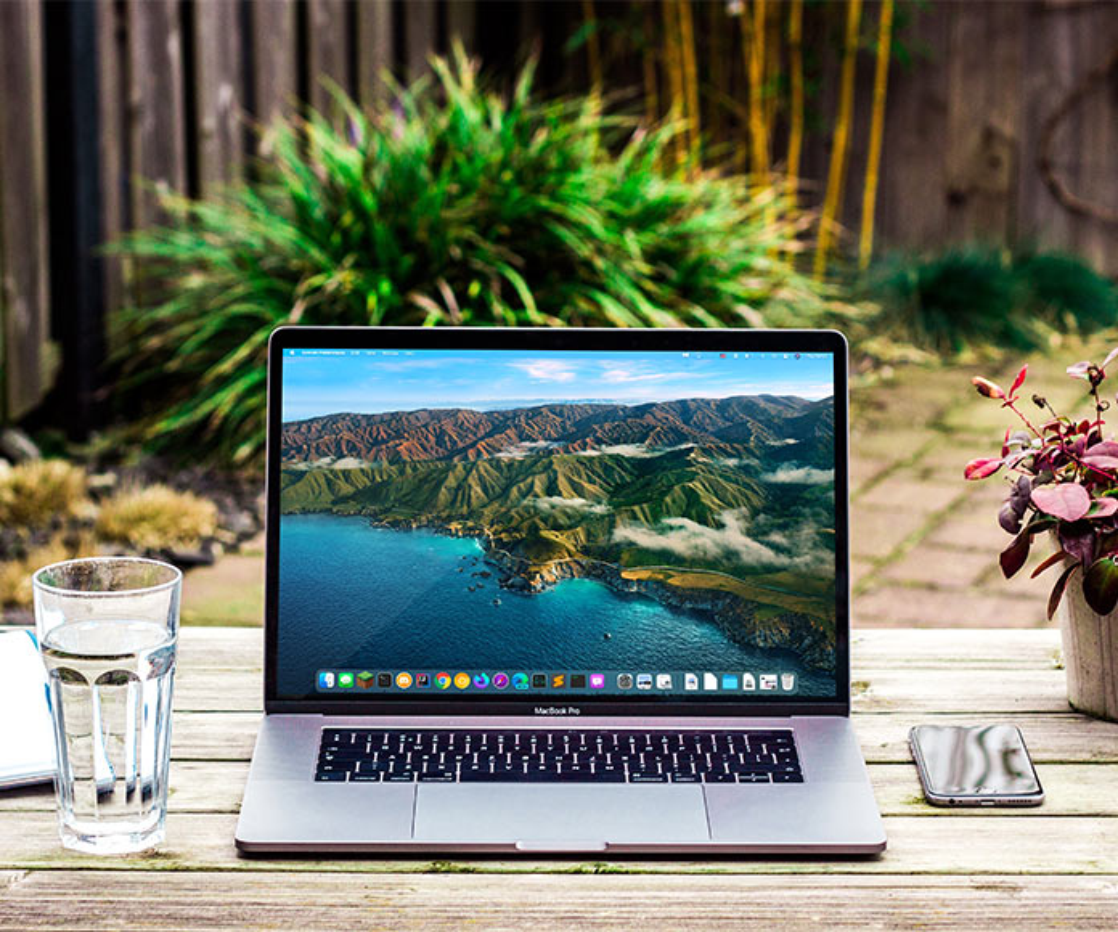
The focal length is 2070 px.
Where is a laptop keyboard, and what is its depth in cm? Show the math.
Pixel: (556, 757)
Endpoints: (320, 757), (797, 757)
Span in pixels = 797 - 320 = 477 px
Physical span: about 28.0 cm
Depth = focal length * physical span / span in pixels = 2070 * 28.0 / 477 = 121.5 cm
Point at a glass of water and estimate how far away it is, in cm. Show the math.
Pixel: (110, 694)
Endpoints: (110, 556), (113, 852)
Span in pixels = sqrt((113 - 110)^2 + (852 - 556)^2) = 296 px
Physical span: about 16.3 cm
Depth = focal length * physical span / span in pixels = 2070 * 16.3 / 296 = 114.0 cm
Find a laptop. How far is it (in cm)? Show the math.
Pixel: (559, 593)
Endpoints: (270, 579), (848, 608)
Span in pixels = sqrt((848 - 270)^2 + (608 - 579)^2) = 579 px
Physical span: about 35.2 cm
Depth = focal length * physical span / span in pixels = 2070 * 35.2 / 579 = 125.8 cm
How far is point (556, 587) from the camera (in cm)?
126.0
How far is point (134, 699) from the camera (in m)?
1.14
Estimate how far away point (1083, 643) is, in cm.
129.1
